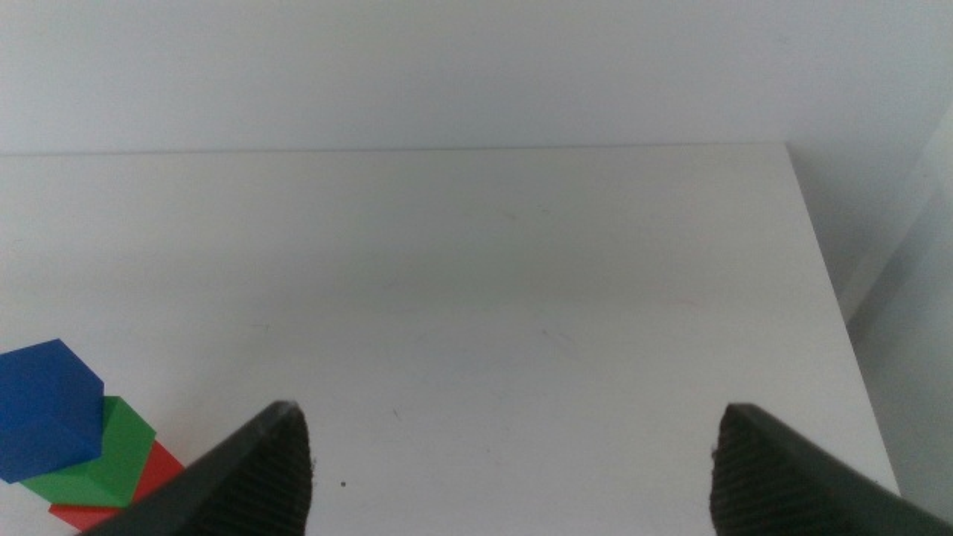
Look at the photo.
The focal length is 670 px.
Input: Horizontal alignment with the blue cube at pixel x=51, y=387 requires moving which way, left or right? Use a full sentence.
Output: In this image, the blue cube at pixel x=51, y=387 sits on the gripper's left.
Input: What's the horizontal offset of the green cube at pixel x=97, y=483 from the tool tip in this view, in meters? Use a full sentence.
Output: Lining my fingers up with the green cube at pixel x=97, y=483 takes a sideways move of 0.221 m left.
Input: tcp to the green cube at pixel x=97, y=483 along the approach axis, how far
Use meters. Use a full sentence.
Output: Moving straight along its axis, the tool tip reaches the level of the green cube at pixel x=97, y=483 after 0.215 m.
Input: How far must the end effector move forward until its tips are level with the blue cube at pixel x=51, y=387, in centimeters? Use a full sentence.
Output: The approach depth from the fingertips to the blue cube at pixel x=51, y=387 is about 21.6 cm.
